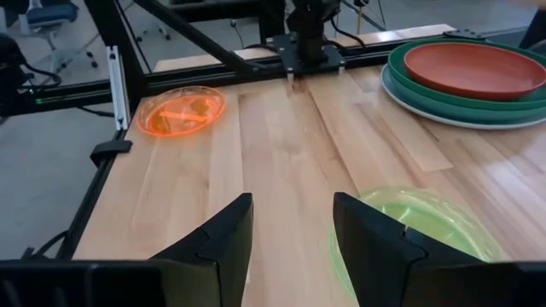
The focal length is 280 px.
[request] Seen in this image, does the green plate at (x=533, y=101) lie right or left of the gripper?
[A] right [B] left
[reply] A
[request] Considering only straight-line distance, is the round red-orange plastic plate at (x=181, y=111) more than 20cm from the gripper's fingertips?
[A] No [B] Yes
[reply] B
